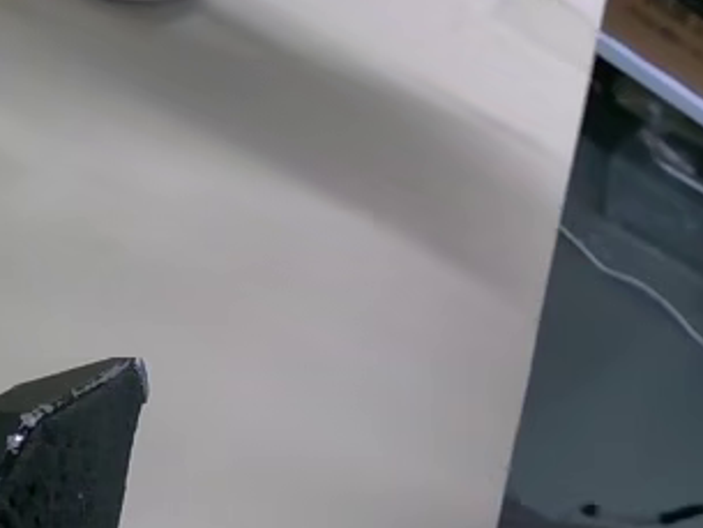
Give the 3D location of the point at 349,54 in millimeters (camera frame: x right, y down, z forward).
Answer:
(0, -82, 364)

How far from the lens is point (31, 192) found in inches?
10.11

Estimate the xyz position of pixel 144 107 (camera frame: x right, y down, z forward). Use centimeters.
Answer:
(-6.6, -5.0, 29.7)

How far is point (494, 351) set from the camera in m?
0.295

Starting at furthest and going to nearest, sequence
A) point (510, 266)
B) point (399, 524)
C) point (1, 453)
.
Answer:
point (510, 266) > point (399, 524) > point (1, 453)

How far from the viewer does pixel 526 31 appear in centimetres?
44.2

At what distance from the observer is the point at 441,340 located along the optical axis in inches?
11.35

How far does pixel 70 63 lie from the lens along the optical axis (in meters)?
0.294

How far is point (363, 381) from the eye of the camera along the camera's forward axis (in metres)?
0.263

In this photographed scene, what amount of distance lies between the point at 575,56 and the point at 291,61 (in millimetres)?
172

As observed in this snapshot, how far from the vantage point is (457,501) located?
250mm

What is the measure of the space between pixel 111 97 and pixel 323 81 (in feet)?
0.282

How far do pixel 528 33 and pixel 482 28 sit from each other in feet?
0.098

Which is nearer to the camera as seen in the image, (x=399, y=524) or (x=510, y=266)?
(x=399, y=524)

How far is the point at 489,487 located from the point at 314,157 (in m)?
0.128

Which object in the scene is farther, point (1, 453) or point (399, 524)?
point (399, 524)

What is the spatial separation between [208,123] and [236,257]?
0.183ft

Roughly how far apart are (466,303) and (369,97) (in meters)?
0.096

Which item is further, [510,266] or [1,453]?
[510,266]

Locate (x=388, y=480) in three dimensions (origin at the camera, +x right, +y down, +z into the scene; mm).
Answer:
(10, 59, 245)

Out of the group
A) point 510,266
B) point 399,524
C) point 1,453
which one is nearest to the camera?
point 1,453

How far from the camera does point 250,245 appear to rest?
27.9 cm

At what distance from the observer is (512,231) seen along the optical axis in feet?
1.116
